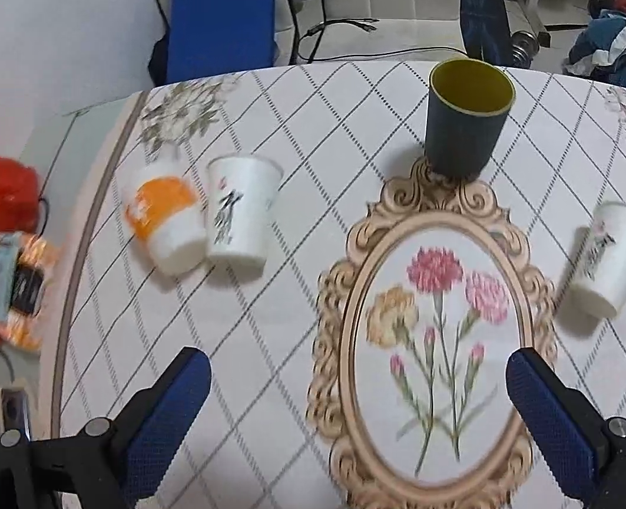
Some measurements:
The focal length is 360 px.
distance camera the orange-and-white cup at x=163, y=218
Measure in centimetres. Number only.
29.5

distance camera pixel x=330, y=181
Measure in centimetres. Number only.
34.8

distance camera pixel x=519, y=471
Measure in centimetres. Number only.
22.1

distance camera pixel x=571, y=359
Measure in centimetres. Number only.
24.4

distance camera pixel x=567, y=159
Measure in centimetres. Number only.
30.8

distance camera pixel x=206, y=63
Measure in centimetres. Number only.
79.3

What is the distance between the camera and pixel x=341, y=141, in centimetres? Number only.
36.3

